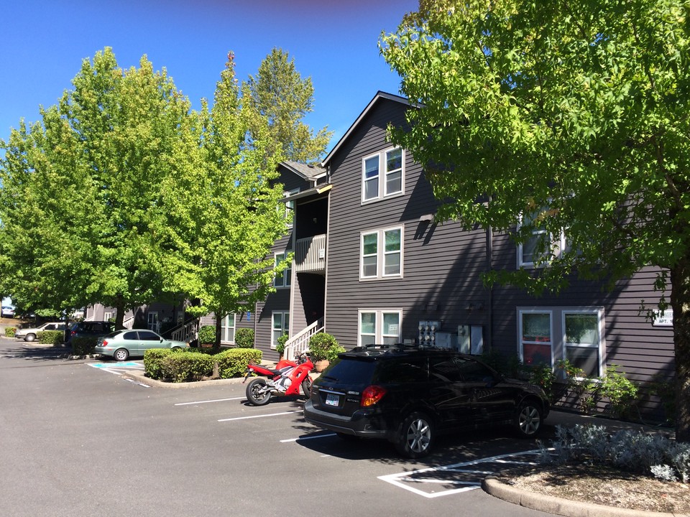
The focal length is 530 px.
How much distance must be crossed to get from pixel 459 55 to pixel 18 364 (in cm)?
2328

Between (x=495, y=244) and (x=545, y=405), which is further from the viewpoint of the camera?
(x=495, y=244)

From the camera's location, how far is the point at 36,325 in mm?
53750

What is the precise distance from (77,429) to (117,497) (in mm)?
4671

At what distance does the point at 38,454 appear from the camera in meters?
8.07

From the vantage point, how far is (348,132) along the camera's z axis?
69.4 feet

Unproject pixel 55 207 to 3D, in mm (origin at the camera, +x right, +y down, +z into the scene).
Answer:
(-12687, -2254, 23156)

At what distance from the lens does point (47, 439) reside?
29.8 feet

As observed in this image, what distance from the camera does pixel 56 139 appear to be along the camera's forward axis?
2508 cm

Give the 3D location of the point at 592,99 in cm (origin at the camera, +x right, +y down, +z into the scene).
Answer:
(278, -178, 592)

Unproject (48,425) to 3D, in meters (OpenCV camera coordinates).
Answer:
(-5.82, 3.28, 10.36)

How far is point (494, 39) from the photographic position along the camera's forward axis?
24.1ft

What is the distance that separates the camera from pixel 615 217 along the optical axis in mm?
7801

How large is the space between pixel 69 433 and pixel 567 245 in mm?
11560

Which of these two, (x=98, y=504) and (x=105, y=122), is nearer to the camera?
(x=98, y=504)

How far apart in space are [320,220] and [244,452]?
57.7ft

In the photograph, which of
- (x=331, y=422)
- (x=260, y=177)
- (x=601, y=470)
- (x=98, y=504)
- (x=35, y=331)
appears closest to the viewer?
(x=98, y=504)

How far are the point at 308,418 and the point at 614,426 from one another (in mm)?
6374

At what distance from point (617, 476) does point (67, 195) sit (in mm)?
22738

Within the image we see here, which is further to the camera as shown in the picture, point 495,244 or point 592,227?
point 495,244

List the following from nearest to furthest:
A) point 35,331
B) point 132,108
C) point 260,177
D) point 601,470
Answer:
point 601,470 → point 260,177 → point 132,108 → point 35,331

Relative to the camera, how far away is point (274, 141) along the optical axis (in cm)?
4556

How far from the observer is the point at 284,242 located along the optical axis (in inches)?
1008
